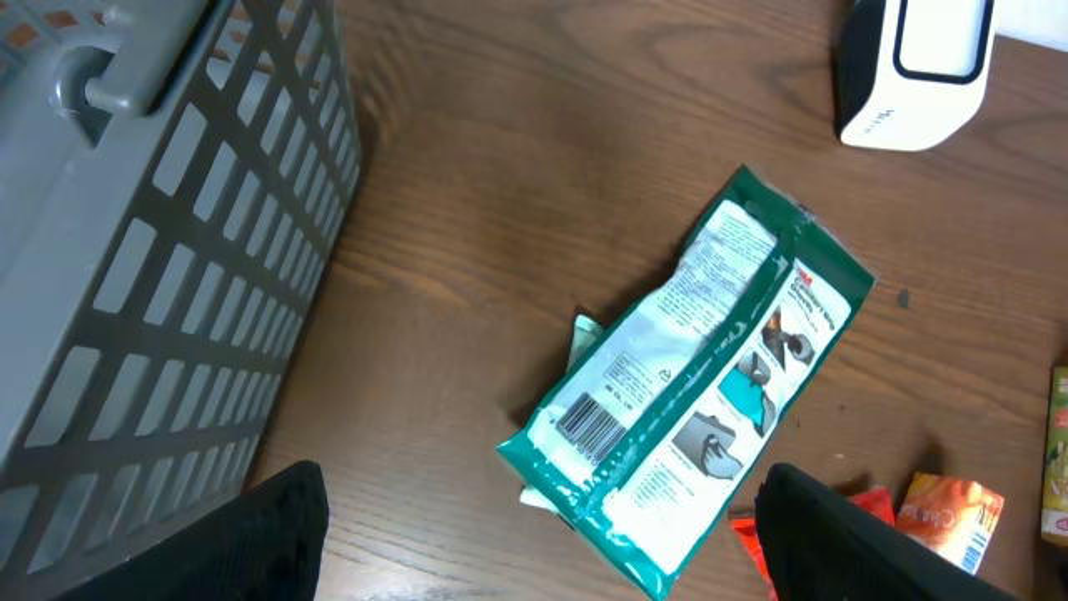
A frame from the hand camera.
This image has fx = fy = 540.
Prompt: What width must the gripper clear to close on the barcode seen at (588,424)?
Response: 3.5 cm

